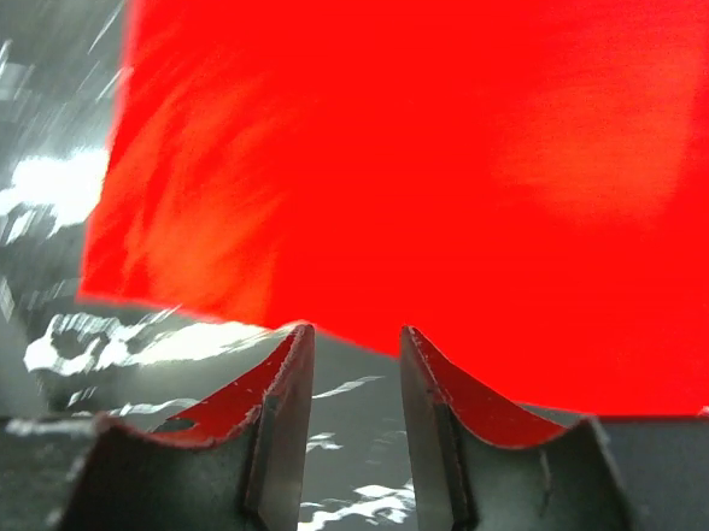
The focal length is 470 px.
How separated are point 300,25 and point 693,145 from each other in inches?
7.13

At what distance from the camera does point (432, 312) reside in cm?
21.9

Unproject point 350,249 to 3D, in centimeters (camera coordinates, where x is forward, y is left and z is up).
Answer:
(20.5, 0.2, 0.7)

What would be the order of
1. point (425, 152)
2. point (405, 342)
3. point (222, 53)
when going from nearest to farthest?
point (405, 342) → point (222, 53) → point (425, 152)

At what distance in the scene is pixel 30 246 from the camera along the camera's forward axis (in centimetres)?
18.7

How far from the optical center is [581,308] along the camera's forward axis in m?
0.230

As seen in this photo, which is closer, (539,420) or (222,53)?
(539,420)

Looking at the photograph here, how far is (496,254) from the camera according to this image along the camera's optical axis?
21.5 cm

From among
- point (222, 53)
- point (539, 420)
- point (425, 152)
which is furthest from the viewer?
point (425, 152)

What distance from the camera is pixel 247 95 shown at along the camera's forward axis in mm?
181

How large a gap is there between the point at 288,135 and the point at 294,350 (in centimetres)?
10.0

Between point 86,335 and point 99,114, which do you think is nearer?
point 99,114

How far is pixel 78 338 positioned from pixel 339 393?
118 millimetres

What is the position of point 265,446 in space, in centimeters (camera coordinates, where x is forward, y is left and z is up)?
(7.5, 1.4, -2.9)

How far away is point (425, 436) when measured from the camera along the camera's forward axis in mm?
94

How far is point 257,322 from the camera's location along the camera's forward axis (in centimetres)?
20.9

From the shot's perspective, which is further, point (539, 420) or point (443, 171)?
point (443, 171)

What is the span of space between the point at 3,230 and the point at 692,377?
339 millimetres

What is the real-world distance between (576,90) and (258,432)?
0.192m

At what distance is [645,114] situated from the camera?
204mm

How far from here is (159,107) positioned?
178 mm

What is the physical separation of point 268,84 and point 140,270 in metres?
0.091

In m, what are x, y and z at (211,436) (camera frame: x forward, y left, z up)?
(0.068, 0.021, -0.025)
